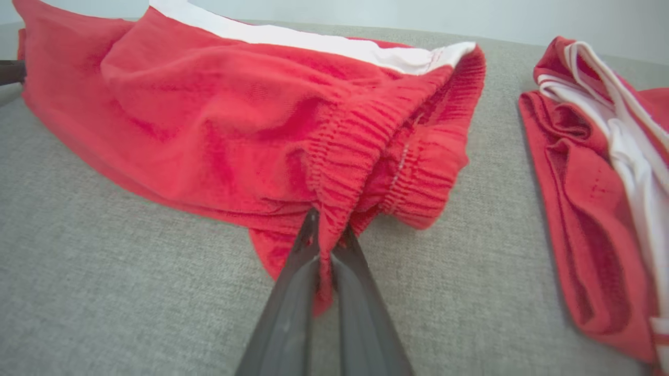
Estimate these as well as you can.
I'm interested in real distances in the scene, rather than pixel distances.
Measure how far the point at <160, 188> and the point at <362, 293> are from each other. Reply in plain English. Straight-line distance, the point at <160, 188> to the point at <362, 293>: 10.1 cm.
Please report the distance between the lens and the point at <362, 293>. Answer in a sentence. The range from the camera to the point at <362, 293> is 6.3 cm.
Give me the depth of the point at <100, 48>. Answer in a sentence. Seen from the camera, the point at <100, 48> lies at a depth of 16.1 cm.
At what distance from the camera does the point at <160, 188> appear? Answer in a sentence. The photo places the point at <160, 188> at a depth of 11.3 cm.
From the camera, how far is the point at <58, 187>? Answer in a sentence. The z-distance from the camera to the point at <58, 187> is 12.1 cm.
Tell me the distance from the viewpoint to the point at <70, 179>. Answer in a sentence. The point at <70, 179> lies at roughly 12.3 cm from the camera.
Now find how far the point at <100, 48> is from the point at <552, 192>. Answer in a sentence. The distance of the point at <552, 192> from the point at <100, 48> is about 27.1 cm.
